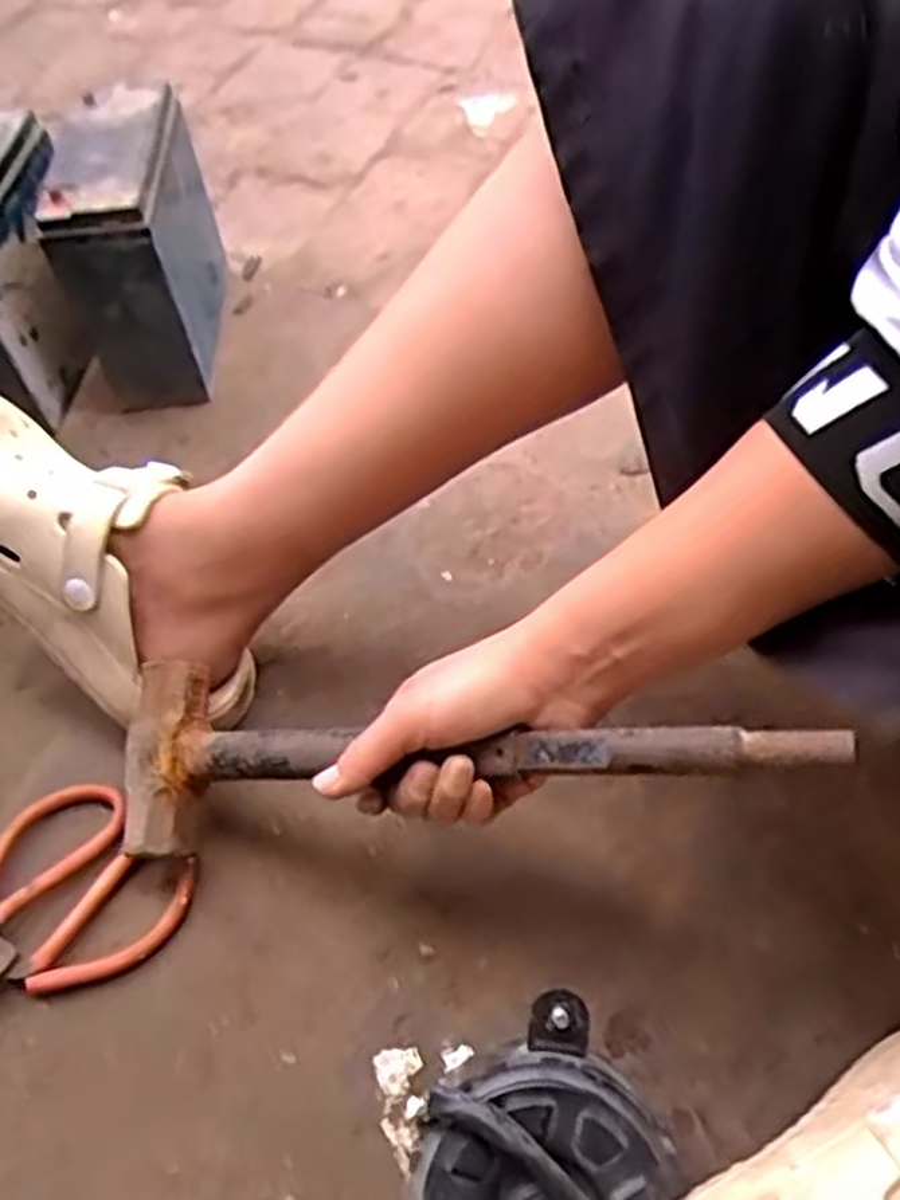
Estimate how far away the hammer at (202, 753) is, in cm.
42.9
